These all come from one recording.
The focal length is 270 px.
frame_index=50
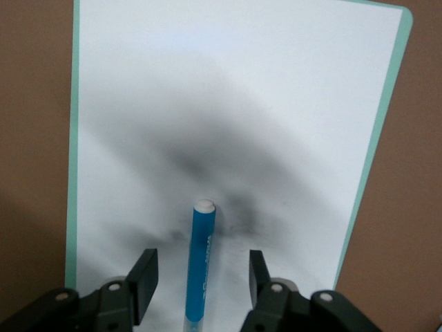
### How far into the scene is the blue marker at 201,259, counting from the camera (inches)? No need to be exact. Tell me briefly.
8 inches.

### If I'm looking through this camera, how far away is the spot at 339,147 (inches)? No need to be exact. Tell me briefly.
It's 8 inches away.

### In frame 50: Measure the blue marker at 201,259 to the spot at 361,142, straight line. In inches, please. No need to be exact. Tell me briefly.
About 6 inches.

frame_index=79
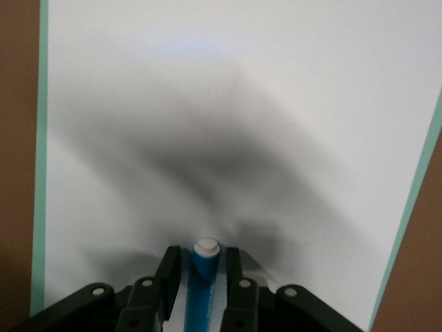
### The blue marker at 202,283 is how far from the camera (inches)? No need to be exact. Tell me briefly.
Approximately 6 inches.

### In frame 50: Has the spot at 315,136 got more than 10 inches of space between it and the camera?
No

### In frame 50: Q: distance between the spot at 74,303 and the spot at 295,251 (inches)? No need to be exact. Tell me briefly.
Looks like 6 inches.

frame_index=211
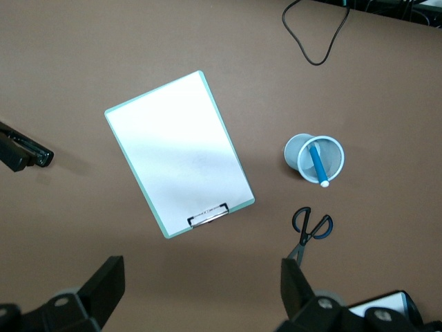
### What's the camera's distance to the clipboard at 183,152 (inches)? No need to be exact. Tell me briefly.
About 23 inches.

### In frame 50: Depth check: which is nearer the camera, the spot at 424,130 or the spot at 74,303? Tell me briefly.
Looks like the spot at 74,303.

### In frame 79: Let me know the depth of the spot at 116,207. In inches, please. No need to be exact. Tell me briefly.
Roughly 6 inches.

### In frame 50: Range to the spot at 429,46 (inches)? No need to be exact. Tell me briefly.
It's 7 inches away.

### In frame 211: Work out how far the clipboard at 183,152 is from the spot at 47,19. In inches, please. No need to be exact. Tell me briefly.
Approximately 15 inches.

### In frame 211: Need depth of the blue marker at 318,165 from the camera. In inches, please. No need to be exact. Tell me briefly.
That's 20 inches.

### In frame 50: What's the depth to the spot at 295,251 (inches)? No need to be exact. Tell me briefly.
Somewhere near 8 inches.

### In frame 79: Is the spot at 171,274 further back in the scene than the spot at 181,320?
No

